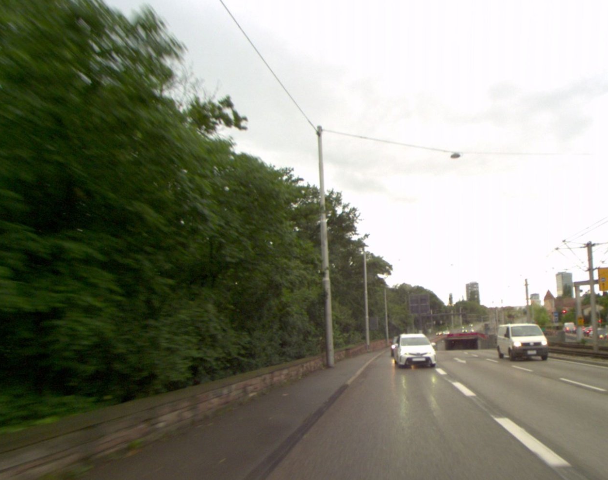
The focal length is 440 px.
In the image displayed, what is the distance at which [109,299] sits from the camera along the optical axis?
747 centimetres

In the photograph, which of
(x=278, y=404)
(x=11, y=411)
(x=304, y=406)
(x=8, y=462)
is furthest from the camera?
(x=278, y=404)

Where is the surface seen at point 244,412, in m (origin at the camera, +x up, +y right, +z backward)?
(-3.74, -1.27, -9.47)

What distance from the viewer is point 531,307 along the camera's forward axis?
1893 inches

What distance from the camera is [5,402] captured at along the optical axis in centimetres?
657

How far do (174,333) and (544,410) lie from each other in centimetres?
762

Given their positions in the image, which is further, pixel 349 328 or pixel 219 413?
pixel 349 328

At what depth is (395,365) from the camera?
21.7 metres

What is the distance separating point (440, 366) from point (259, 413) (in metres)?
14.1

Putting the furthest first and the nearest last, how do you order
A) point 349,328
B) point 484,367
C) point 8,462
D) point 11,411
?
1. point 349,328
2. point 484,367
3. point 11,411
4. point 8,462

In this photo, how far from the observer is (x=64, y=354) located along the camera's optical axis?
661 centimetres

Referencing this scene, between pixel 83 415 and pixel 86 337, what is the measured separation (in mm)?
1165

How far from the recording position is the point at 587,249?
92.4 feet

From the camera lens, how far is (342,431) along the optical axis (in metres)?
7.25

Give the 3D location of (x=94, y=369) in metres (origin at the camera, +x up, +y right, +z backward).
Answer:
(-2.12, -3.24, -7.57)

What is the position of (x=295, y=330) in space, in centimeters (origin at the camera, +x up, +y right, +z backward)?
(-375, -25, -1844)

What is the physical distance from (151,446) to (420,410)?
5384 mm

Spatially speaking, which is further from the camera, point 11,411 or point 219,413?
point 219,413

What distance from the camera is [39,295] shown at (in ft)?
21.7

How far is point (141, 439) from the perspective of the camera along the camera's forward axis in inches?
245

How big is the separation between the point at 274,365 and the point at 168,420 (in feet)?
25.1

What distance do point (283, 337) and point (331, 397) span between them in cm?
614

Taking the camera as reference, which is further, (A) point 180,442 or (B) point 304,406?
(B) point 304,406
